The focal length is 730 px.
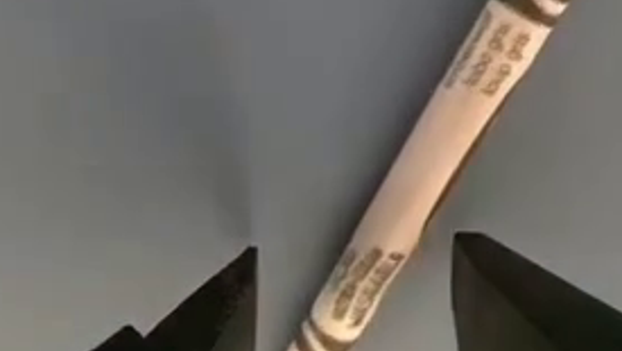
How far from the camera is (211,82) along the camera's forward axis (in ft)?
0.319

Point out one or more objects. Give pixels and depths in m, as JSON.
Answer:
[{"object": "white crayon", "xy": [435, 166], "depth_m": 0.102}]

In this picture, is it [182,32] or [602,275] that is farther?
[602,275]

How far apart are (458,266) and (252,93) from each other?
0.038m

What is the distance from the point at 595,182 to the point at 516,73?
0.079 ft

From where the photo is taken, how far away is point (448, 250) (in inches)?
4.44

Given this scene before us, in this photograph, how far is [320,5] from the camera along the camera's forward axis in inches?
3.66

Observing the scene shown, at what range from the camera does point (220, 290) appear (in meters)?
0.085

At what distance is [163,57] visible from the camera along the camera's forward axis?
3.75 inches

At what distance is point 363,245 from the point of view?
0.360 ft

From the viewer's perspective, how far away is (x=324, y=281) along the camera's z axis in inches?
4.52

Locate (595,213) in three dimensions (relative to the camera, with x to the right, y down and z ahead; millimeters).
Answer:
(42, 6, 110)

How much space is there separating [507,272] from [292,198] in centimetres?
3.2

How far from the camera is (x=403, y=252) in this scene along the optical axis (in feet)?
0.355

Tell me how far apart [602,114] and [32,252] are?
0.085 meters

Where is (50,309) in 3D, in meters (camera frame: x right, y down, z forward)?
(-0.041, 0.021, 0.114)
